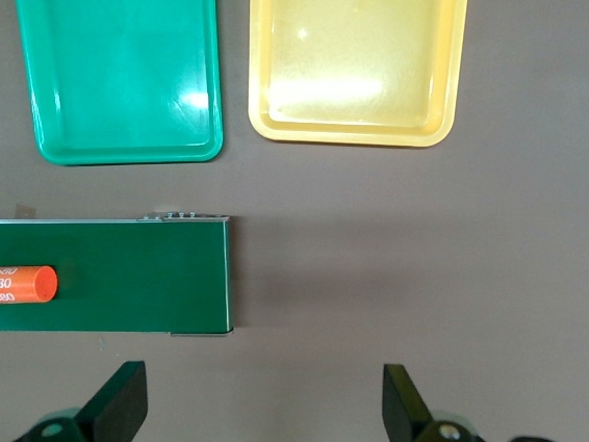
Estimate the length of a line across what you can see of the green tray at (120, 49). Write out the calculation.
Real span ≈ 25.1 cm
Edges: (26, 71), (217, 64)
Span in pixels = √((217 - 26)² + (71 - 64)²) = 191 px
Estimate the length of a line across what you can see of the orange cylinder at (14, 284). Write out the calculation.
Real span ≈ 4.5 cm
Edges: (14, 266), (14, 303)
Span in pixels = 303 - 266 = 37 px
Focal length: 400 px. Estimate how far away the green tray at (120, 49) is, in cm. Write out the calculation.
Distance from the camera = focal length × real span / span in pixels = 400 × 25.1 / 191 = 52.6 cm
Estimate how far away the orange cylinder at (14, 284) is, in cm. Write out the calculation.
Distance from the camera = focal length × real span / span in pixels = 400 × 4.5 / 37 = 48.6 cm
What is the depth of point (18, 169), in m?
0.57
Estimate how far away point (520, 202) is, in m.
0.56
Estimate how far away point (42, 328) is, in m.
0.54
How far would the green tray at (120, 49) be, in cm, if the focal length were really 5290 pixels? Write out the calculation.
Distance from the camera = focal length × real span / span in pixels = 5290 × 25.1 / 191 = 695.2 cm
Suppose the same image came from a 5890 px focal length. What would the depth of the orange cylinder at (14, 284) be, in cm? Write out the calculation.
Distance from the camera = focal length × real span / span in pixels = 5890 × 4.5 / 37 = 716.4 cm
